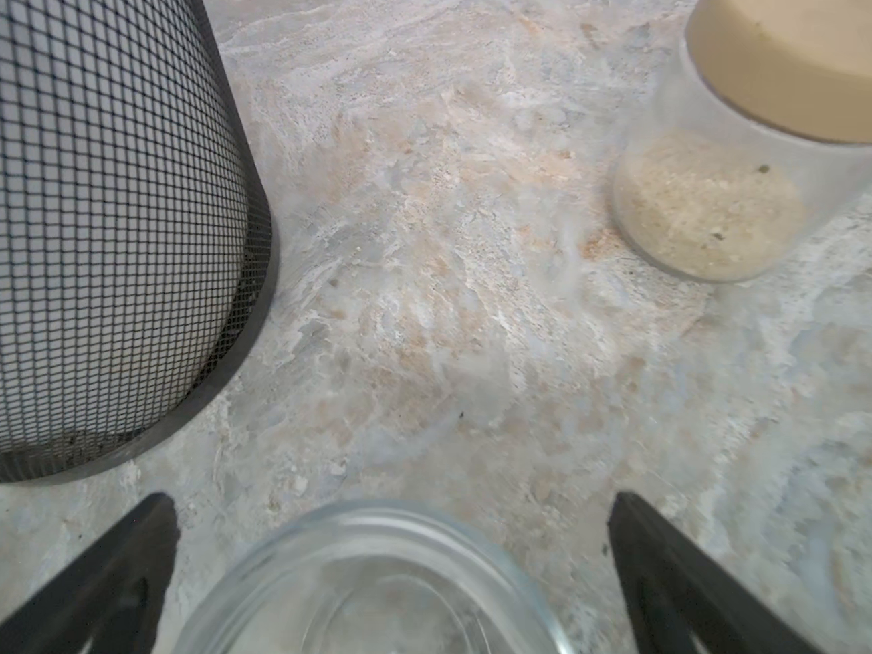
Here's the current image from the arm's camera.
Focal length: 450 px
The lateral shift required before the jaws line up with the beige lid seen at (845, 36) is 14 centimetres right.
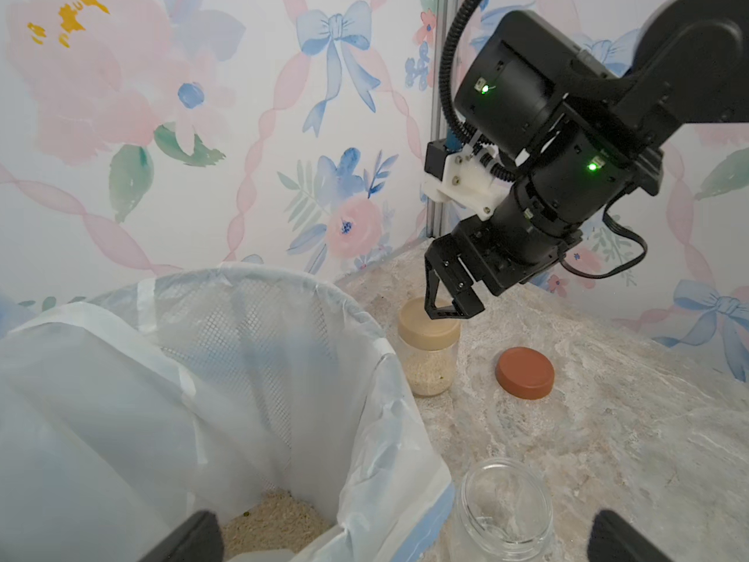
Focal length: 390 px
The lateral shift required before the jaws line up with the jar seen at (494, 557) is 7 centimetres right.
